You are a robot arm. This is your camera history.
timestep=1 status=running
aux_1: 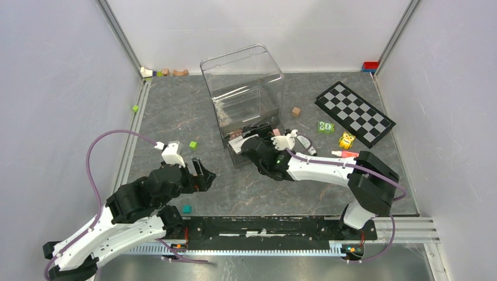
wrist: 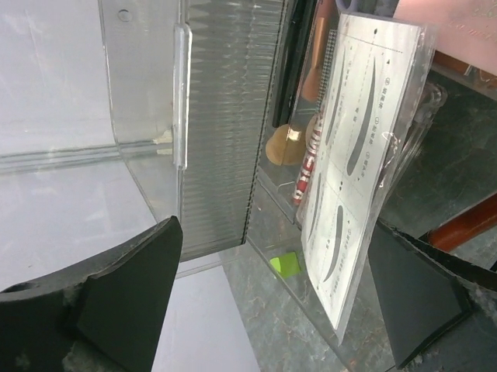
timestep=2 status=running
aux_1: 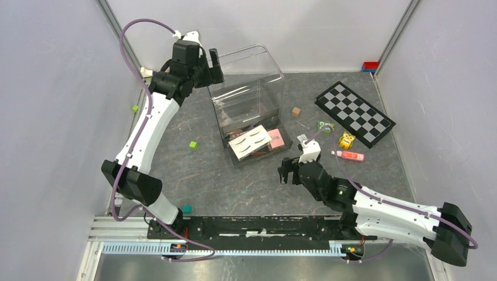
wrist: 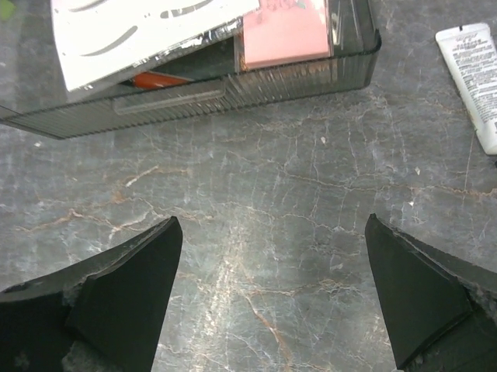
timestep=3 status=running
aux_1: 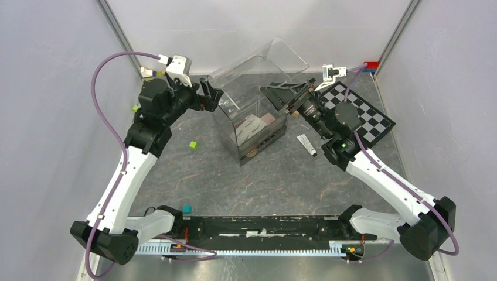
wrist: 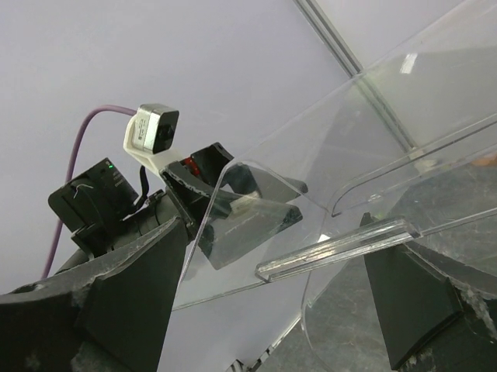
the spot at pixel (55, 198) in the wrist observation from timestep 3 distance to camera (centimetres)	34.7
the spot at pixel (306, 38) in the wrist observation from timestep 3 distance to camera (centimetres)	79.9
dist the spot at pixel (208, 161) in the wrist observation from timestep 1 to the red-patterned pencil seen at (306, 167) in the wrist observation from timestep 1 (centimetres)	7.5
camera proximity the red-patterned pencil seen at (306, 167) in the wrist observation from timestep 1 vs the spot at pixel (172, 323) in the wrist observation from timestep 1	red-patterned pencil seen at (306, 167) in the wrist observation from timestep 1
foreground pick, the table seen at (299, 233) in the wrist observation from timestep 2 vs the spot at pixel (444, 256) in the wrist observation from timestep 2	spot at pixel (444, 256) in the wrist observation from timestep 2
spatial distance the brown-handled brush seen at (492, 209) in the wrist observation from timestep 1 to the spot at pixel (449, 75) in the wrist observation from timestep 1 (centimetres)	5.9
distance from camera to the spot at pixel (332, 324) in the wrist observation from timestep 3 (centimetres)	68.7
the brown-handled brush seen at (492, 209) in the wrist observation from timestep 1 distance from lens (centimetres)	12.9
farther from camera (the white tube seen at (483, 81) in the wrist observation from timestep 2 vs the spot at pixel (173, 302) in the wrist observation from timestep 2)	spot at pixel (173, 302) in the wrist observation from timestep 2
